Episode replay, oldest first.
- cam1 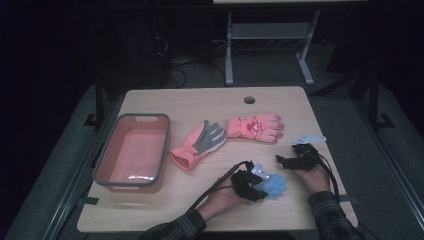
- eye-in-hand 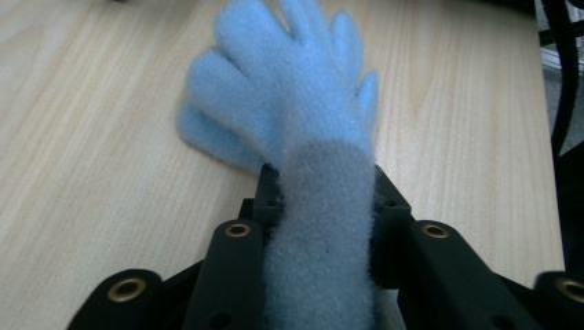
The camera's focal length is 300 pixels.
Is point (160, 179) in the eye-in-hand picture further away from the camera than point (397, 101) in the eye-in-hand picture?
Nope
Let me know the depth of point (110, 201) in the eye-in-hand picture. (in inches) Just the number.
4.2
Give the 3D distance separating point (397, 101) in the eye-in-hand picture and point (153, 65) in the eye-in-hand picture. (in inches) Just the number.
4.3
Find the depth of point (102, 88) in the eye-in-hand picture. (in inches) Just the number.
4.8
